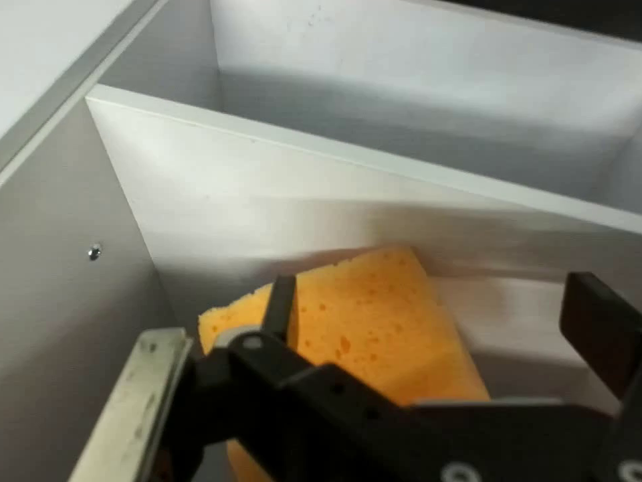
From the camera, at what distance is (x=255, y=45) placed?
28.9 centimetres

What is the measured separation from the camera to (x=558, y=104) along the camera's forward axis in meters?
0.26

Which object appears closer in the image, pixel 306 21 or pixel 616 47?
pixel 616 47

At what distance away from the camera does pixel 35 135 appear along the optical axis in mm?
185

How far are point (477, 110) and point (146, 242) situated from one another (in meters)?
0.20

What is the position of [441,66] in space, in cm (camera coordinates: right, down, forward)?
(6.5, -9.4, 26.1)

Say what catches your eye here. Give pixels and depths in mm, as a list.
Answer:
- white bottom cabinet [219,175]: 207 mm
- orange sponge [366,314]: 194 mm

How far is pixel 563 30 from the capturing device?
233mm

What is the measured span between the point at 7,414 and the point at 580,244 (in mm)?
237

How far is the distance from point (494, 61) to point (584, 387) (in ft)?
0.57

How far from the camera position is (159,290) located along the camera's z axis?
1.022 feet

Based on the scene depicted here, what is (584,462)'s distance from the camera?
79 millimetres

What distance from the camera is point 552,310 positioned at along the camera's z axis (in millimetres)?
213

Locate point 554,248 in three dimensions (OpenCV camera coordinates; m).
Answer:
(0.090, 0.003, 0.185)

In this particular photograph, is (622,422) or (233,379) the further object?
(233,379)

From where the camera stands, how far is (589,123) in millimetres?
261

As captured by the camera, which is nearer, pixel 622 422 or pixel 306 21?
pixel 622 422

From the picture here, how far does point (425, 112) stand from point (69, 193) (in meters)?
0.19
